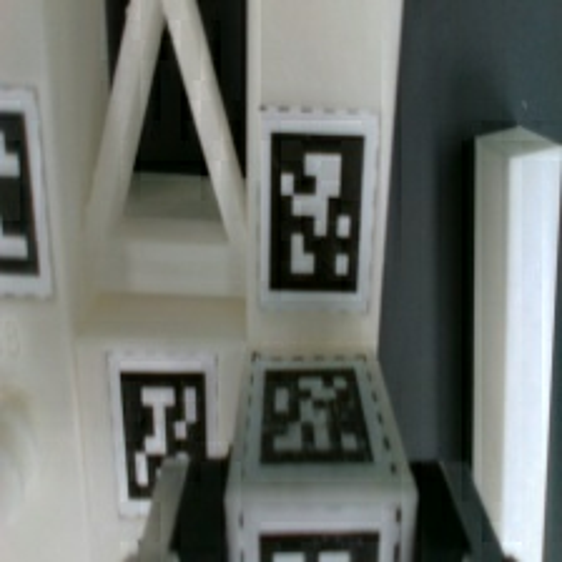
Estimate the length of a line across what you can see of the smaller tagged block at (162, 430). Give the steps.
Real size ≈ 2.5 cm
Edge pixels: (116, 434), (216, 427)
Apparent size = √((216 - 116)² + (434 - 427)²) = 100 px
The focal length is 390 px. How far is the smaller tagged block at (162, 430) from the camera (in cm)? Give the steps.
Depth = focal length · real size / apparent size = 390 · 2.5 / 100 = 9.8 cm
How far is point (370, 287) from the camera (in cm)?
9.0
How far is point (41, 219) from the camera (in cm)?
9.0
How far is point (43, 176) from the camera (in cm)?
8.8
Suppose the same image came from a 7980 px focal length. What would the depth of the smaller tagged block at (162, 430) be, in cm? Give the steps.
Depth = focal length · real size / apparent size = 7980 · 2.5 / 100 = 199.5 cm
